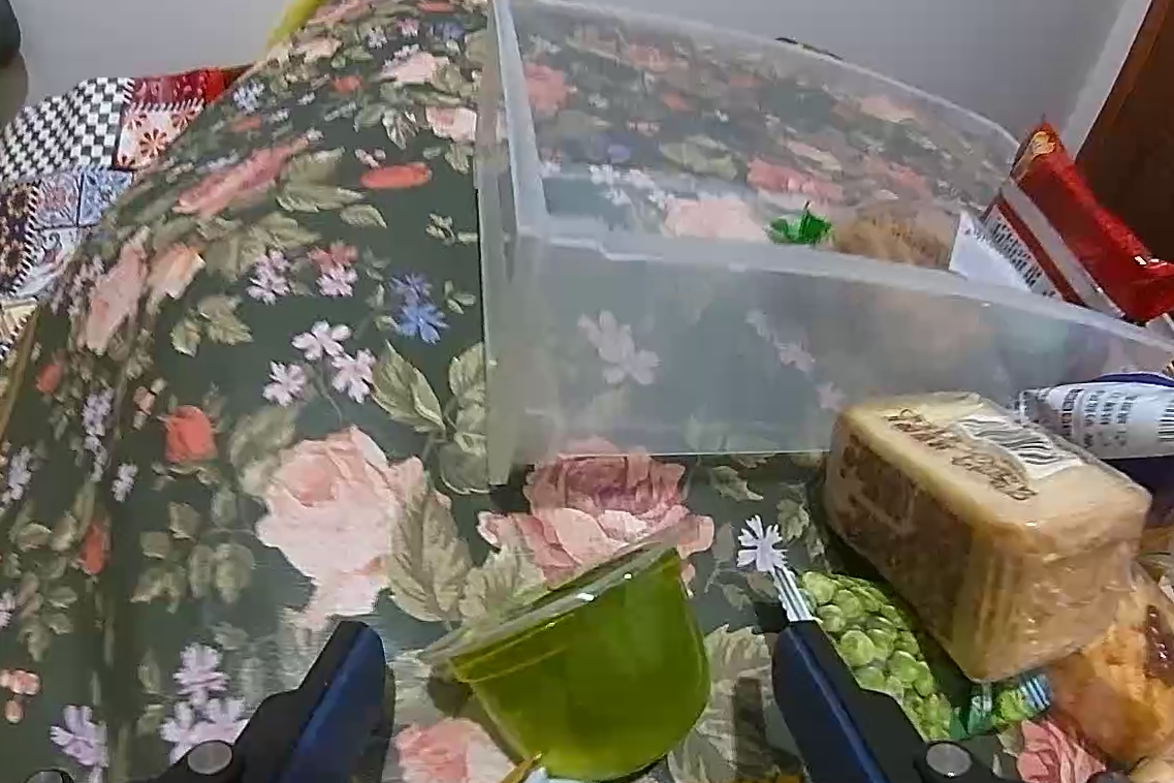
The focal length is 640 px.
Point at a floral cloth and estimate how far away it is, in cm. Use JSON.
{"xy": [220, 438], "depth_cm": 14.5}
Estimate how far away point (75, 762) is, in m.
0.122
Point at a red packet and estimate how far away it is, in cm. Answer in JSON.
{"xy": [1087, 221], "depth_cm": 17.5}
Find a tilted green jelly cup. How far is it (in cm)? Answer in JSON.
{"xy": [592, 676], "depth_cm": 10.7}
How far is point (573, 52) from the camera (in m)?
0.199
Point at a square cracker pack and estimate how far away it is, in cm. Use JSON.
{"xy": [974, 521], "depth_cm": 10.3}
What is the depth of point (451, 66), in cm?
30.0
